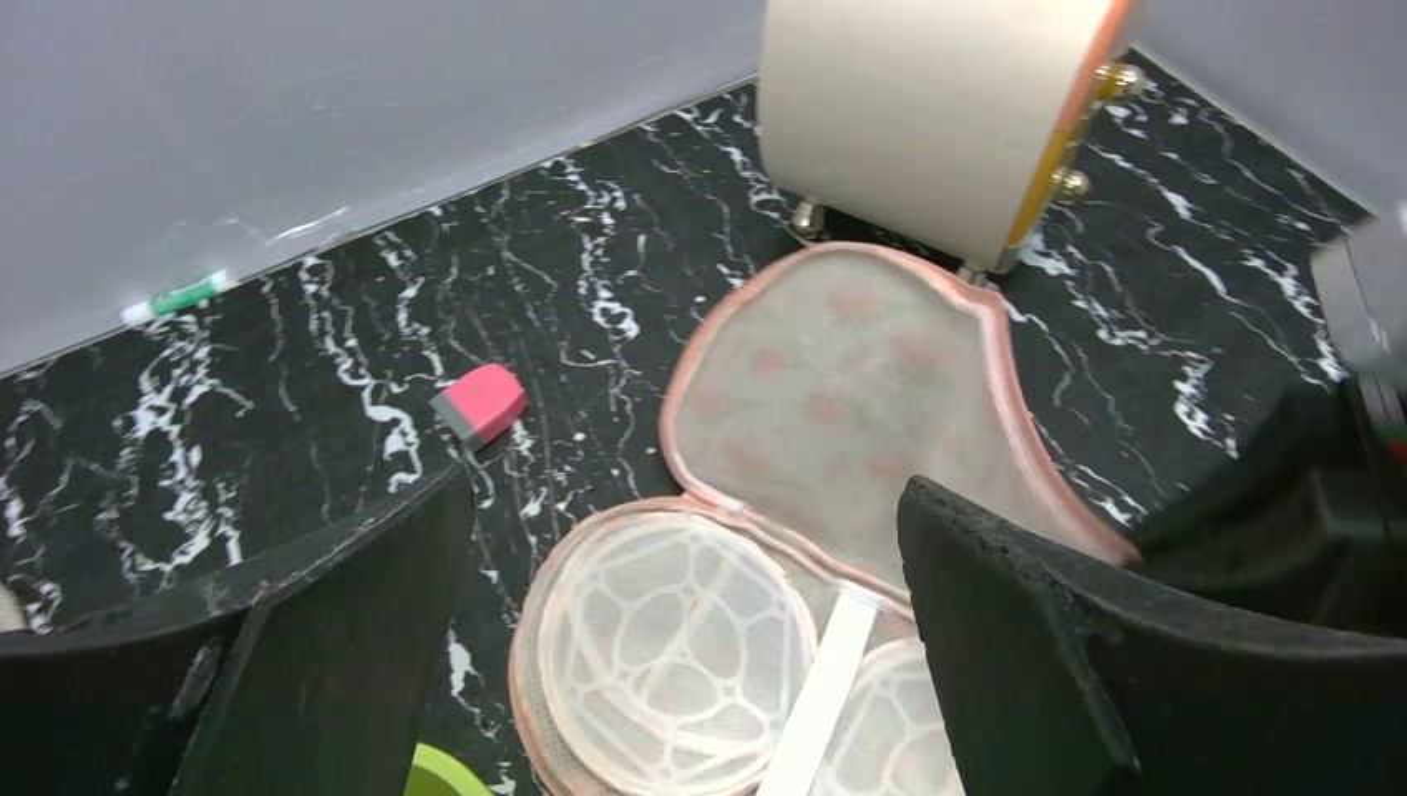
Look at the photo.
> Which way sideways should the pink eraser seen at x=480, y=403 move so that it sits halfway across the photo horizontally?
Right
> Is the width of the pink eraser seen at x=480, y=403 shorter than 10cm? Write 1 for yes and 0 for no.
1
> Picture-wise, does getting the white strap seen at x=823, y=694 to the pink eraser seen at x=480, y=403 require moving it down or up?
Up
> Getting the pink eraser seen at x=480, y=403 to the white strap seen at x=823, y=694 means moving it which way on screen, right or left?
Right
